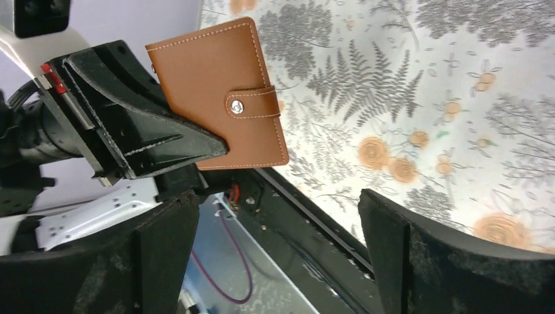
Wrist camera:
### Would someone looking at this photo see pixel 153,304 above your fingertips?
no

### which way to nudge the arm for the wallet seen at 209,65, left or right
left

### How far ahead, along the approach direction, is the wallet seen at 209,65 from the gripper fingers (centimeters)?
approximately 8.8 centimeters

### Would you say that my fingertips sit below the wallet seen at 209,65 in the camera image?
yes

